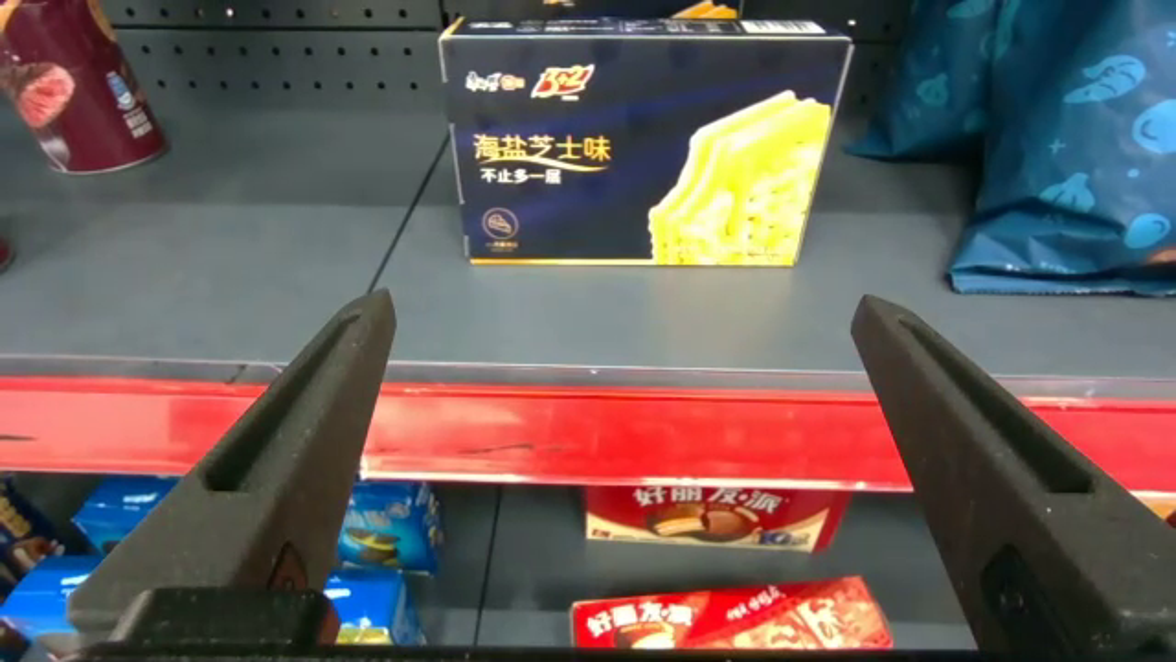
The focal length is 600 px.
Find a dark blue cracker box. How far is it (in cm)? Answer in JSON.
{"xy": [638, 127], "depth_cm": 26.2}
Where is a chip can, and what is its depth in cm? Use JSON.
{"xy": [67, 81], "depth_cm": 35.5}
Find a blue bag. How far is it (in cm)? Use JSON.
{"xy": [1068, 236], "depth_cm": 26.9}
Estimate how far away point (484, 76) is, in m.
0.253
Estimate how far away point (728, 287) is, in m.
0.288
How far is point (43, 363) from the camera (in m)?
0.247
